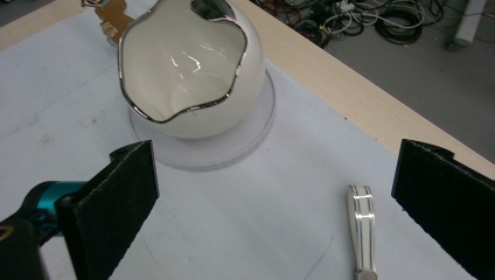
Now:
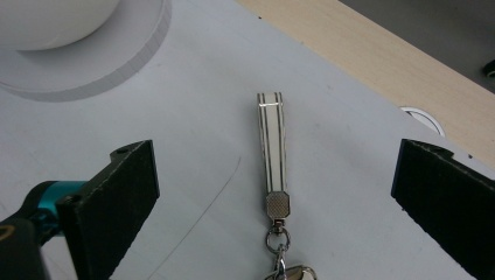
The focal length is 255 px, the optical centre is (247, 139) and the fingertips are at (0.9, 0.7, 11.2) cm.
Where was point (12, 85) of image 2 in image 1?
[168, 160]
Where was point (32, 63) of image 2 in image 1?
[185, 147]
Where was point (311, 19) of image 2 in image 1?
[383, 118]
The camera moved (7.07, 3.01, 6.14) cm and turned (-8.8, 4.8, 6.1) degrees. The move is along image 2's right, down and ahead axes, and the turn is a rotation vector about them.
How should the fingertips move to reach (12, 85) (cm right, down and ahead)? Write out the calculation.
Same point in image 1: (168, 160)
Lens distortion: small
Without the rotation = (168, 160) rotated by (8.8, -4.8, -6.1) degrees = (145, 131)
Disparity in x = 145 - 12 = 133 px
Pixels from centre = 145 - 247 = -102 px
Depth = (focal length * move right - pixels from centre * move ahead) / disparity = (255 * 7.07 - (-102) * 6.14) / 133 = (1802.85 - (-626.28)) / 133 = 2429.13 / 133 = 18.3 cm
Right of the camera ~ -17.1 cm
Down from the camera ~ -3.9 cm
From the fingertips = (right, down, depth) - fingertips = (-17.1, -3.9, 18.3) - (0.9, 0.7, 11.2) = (-18.0, -4.6, 7.1) cm
Would closing now pinch that exact spot? no
